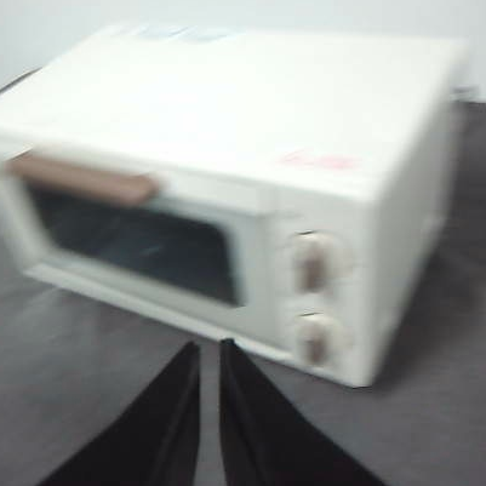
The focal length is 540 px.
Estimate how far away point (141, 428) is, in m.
0.084
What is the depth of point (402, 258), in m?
0.403
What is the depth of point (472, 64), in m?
0.691
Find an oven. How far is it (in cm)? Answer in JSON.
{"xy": [222, 193], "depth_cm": 34.8}
